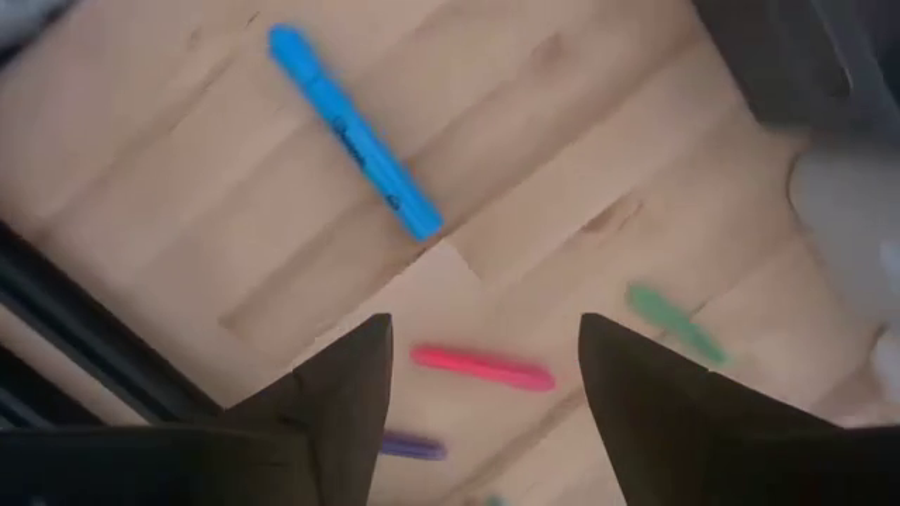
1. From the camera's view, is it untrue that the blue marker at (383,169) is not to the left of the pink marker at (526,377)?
yes
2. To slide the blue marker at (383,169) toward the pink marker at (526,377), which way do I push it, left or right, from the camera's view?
right
